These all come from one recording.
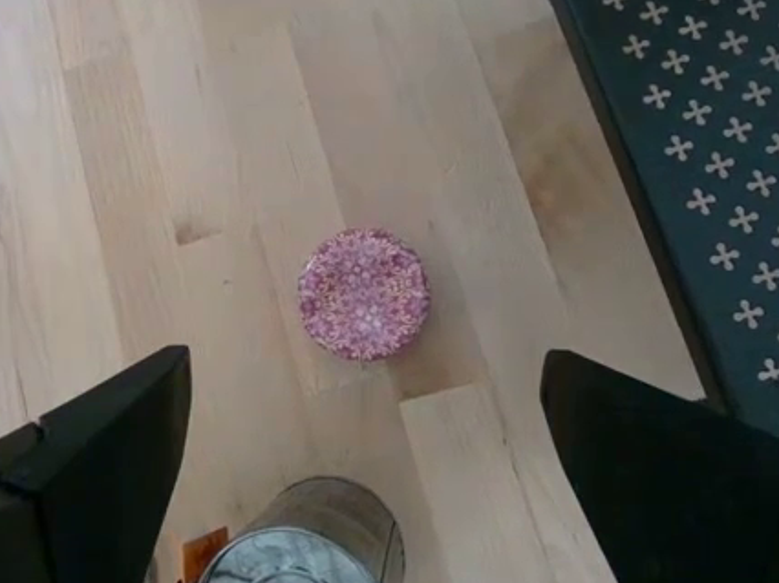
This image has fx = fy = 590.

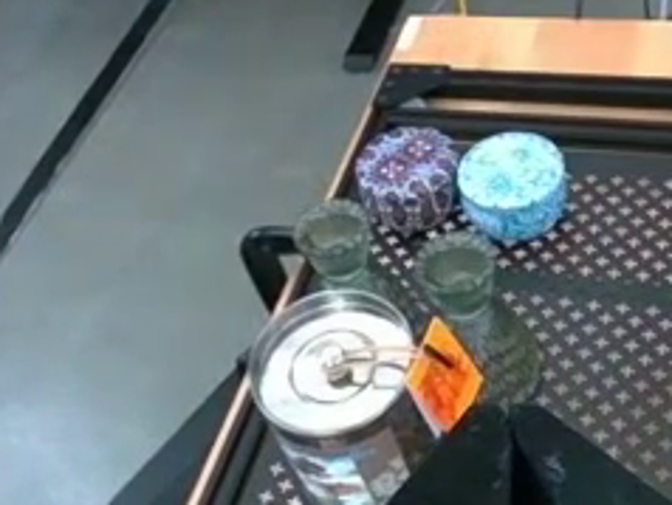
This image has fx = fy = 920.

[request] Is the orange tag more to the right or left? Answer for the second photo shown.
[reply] right
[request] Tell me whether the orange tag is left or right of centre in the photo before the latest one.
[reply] left
